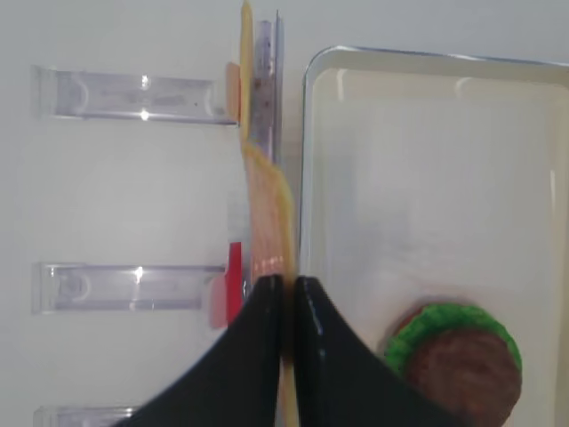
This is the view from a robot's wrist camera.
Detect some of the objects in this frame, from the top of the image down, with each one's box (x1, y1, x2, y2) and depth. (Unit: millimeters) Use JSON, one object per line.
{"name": "white plastic tray", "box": [301, 47, 569, 427], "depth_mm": 373}
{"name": "clear plastic holder", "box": [33, 67, 236, 125], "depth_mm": 339}
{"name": "red plastic piece", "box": [225, 242, 243, 325], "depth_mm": 282}
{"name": "clear plastic holder", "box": [32, 263, 226, 314], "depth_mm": 341}

